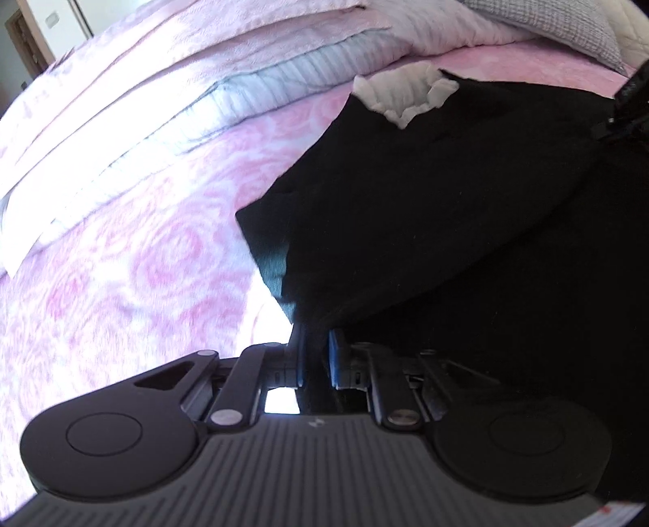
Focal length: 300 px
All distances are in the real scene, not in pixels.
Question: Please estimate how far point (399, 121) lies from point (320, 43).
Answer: 18.9 cm

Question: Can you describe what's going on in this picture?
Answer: A black two-fingered gripper is at the bottom of the view, apparently holding the edge of a black garment with a white ruffled piece at its top. The garment is spread over a pink and white patterned sheet, with folded pale bedding and a grey pillow behind it.

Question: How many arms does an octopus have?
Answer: An octopus has eight arms.

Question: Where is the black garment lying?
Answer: On a bed

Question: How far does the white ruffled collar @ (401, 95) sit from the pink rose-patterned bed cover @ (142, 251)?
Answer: 34.5 cm

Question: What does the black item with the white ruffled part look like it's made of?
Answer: Soft fabric

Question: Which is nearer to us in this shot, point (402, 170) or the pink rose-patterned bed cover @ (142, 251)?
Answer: point (402, 170)

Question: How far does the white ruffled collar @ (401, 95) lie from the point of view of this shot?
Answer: 29.7 cm

